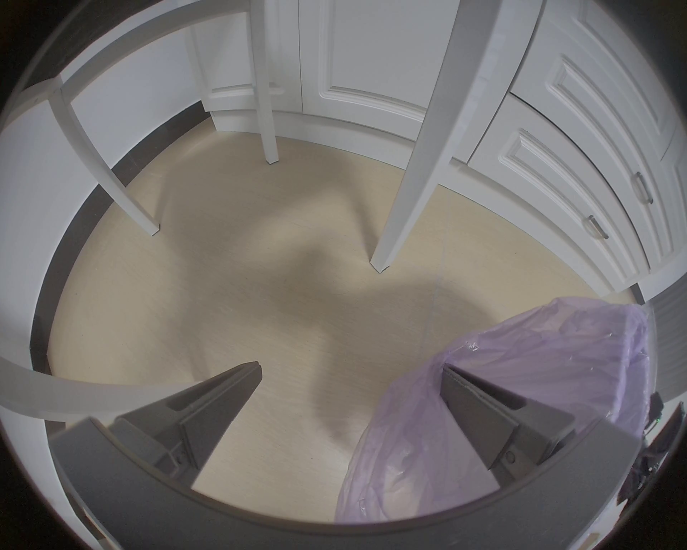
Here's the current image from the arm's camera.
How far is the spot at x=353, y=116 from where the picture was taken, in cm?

33 cm

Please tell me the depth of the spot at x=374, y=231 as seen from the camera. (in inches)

13 in

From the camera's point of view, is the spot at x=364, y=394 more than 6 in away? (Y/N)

Y

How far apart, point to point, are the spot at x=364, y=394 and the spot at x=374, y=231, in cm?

26 cm

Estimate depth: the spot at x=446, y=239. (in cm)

34 cm

